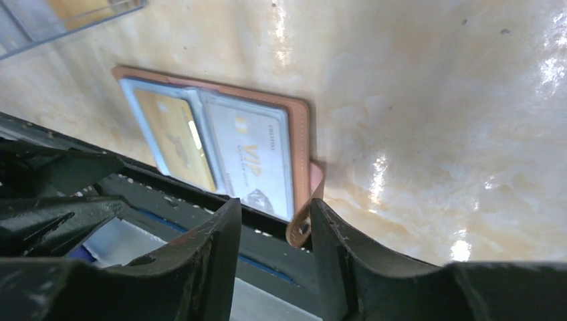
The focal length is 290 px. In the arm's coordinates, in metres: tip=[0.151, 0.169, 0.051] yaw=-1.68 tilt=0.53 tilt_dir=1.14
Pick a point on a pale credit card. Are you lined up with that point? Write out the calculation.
Pale credit card: pixel (251, 134)
Spot straight below the gripper: (307, 160)
Offset right in the image ≈ -0.035 m
Offset up in the image ≈ 0.011 m
Image right, in the arm's axes = (cos(yaw), sin(yaw)) = (cos(-1.68), sin(-1.68)) = (-0.109, -0.994)
Image up, in the arm's axes = (-sin(yaw), cos(yaw)) = (0.994, -0.109)
Move = offset right × image right + offset up × image up = -0.035 × (-0.109, -0.994) + 0.011 × (0.994, -0.109) = (0.015, 0.034) m
New position = tip + move = (0.151, 0.169) + (0.015, 0.034) = (0.166, 0.203) m
Length of the move = √(0.015² + 0.034²) = 0.037 m
Lined up (within 0.02 m)? 0.037 ≥ 0.02, so no
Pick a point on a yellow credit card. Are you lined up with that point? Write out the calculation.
Yellow credit card: pixel (166, 110)
Spot straight below the gripper: (307, 160)
Offset right in the image ≈ -0.107 m
Offset up in the image ≈ 0.008 m
Image right, in the arm's axes = (cos(yaw), sin(yaw)) = (cos(-1.68), sin(-1.68)) = (-0.109, -0.994)
Image up, in the arm's axes = (-sin(yaw), cos(yaw)) = (0.994, -0.109)
Move = offset right × image right + offset up × image up = -0.107 × (-0.109, -0.994) + 0.008 × (0.994, -0.109) = (0.020, 0.105) m
New position = tip + move = (0.151, 0.169) + (0.020, 0.105) = (0.171, 0.274) m
Length of the move = √(0.020² + 0.105²) = 0.107 m
Lined up (within 0.02 m)? 0.107 ≥ 0.02, so no
